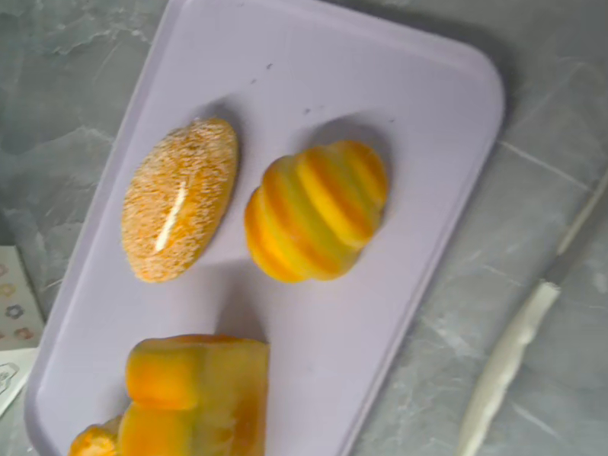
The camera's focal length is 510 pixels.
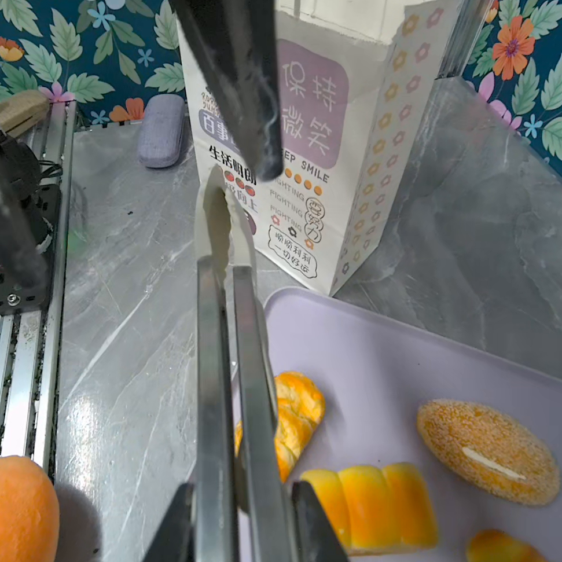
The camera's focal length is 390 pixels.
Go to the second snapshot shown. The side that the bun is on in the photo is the right.
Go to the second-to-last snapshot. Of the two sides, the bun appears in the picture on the left.
